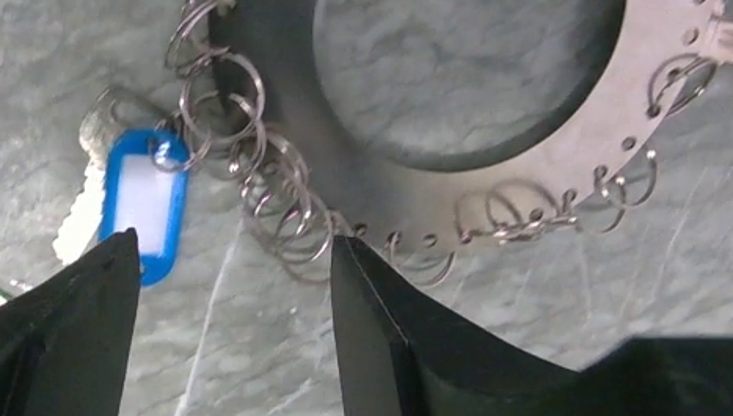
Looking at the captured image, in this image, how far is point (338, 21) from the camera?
0.180 metres

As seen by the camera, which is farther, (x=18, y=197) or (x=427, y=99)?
(x=427, y=99)

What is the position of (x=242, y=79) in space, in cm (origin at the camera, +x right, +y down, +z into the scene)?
(-3.2, -3.3, 17.1)

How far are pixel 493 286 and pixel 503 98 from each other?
6.3 centimetres

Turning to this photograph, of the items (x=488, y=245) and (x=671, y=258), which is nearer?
(x=488, y=245)

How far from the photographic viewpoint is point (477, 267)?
0.744ft

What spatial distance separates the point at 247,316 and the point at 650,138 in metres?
0.137

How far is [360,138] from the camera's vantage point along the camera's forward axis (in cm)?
19.6

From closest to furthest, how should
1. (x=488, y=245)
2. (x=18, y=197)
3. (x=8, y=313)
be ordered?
1. (x=8, y=313)
2. (x=18, y=197)
3. (x=488, y=245)

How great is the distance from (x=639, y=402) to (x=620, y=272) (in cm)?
21.9

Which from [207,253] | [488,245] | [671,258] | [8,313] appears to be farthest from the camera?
[671,258]

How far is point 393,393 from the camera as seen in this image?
0.267 ft

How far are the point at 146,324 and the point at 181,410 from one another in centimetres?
3.5

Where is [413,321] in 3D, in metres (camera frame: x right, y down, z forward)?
(0.006, 0.015, 0.095)

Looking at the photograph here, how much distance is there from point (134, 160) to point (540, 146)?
0.117 metres

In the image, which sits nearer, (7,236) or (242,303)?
(7,236)

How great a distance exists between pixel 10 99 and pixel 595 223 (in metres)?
0.181

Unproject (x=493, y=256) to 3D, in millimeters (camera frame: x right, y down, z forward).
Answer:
(39, 15, 227)

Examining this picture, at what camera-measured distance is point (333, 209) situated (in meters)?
0.201

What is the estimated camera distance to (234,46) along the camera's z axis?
0.548 ft

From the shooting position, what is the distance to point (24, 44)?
0.516 feet

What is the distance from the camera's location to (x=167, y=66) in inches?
6.71

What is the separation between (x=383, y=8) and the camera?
0.598ft
